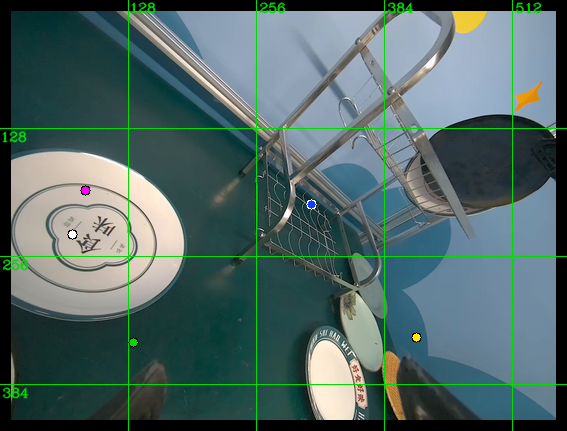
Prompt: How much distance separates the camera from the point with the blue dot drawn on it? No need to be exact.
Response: 0.71 m.

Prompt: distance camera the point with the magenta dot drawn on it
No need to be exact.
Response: 0.27 m.

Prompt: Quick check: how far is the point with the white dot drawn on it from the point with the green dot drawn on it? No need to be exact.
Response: 0.13 m.

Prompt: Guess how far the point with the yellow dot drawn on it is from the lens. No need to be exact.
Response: 0.74 m.

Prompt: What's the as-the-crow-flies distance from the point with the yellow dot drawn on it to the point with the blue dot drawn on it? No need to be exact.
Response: 0.54 m.

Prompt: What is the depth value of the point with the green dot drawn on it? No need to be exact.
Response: 0.24 m.

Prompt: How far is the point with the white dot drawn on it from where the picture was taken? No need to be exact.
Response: 0.25 m.

